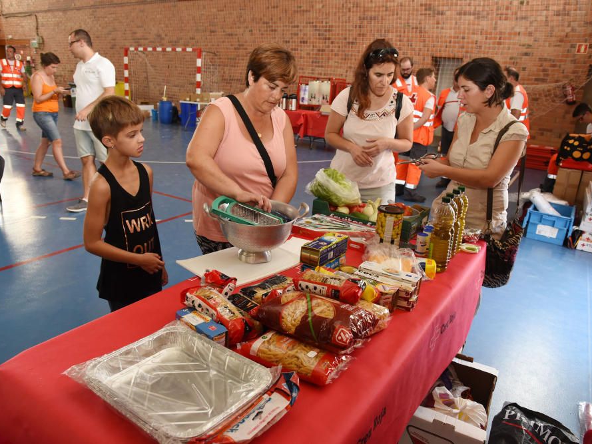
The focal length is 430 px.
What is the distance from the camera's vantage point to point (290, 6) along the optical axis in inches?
469

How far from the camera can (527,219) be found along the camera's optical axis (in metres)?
5.23

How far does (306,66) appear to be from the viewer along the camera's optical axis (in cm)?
1215

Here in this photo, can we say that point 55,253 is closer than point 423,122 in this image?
Yes

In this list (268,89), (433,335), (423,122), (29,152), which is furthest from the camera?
(29,152)

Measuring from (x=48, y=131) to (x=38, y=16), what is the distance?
55.9ft

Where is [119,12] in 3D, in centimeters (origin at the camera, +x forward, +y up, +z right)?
(1576, 776, -653)

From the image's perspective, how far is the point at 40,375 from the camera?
105 centimetres

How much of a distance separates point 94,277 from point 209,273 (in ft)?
8.59

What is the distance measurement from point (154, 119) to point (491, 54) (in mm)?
10102

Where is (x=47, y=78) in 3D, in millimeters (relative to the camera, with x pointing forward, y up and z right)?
(6011, 2023, -3509)

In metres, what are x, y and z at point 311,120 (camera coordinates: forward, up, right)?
(10.13, 2.42, 0.38)

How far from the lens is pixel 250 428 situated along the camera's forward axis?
0.85 metres

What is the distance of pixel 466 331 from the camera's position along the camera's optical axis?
6.90 feet

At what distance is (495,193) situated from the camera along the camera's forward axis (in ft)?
7.93

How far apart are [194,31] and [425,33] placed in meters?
7.86

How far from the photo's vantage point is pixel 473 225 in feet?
8.25

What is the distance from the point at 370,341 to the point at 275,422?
0.47m

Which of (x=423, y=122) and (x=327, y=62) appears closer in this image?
(x=423, y=122)

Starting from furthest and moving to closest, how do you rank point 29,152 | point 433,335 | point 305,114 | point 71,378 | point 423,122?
point 305,114
point 29,152
point 423,122
point 433,335
point 71,378

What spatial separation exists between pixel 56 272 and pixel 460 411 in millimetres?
3277

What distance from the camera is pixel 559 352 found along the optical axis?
2.93 m

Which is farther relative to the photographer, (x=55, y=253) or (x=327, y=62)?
(x=327, y=62)
